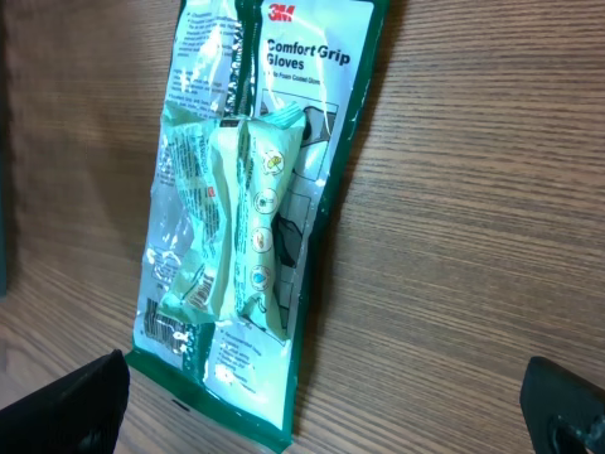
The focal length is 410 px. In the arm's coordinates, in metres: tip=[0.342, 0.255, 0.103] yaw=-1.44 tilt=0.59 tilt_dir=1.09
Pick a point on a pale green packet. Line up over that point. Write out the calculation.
Pale green packet: pixel (235, 153)
Where the gripper would land: (442, 279)
Error right in the picture ≈ -0.097 m
Error up in the picture ≈ 0.060 m
Picture right, in the arm's axes = (cos(yaw), sin(yaw)) = (cos(-1.44), sin(-1.44)) = (0.130, -0.991)
Picture up, in the arm's axes = (-sin(yaw), cos(yaw)) = (0.991, 0.130)
Move = error right · picture right + error up · picture up = -0.097 · (0.130, -0.991) + 0.060 · (0.991, 0.130) = (0.047, 0.104) m
Goal = tip + move = (0.342, 0.255) + (0.047, 0.104) = (0.389, 0.359) m
Length of the move = √(0.047² + 0.104²) = 0.114 m
Lined up to begin with (within 0.02 m)? 0.114 ≥ 0.02, so no
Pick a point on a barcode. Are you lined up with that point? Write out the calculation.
Barcode: pixel (161, 327)
Where the gripper would land: (442, 279)
Error right in the picture ≈ -0.177 m
Error up in the picture ≈ -0.050 m
Picture right, in the arm's axes = (cos(yaw), sin(yaw)) = (cos(-1.44), sin(-1.44)) = (0.130, -0.991)
Picture up, in the arm's axes = (-sin(yaw), cos(yaw)) = (0.991, 0.130)
Move = error right · picture right + error up · picture up = -0.177 · (0.130, -0.991) + (-0.050) · (0.991, 0.130) = (-0.073, 0.169) m
Goal = tip + move = (0.342, 0.255) + (-0.073, 0.169) = (0.269, 0.424) m
Length of the move = √((-0.073)² + 0.169²) = 0.184 m
Lined up (within 0.02 m)? 0.184 ≥ 0.02, so no
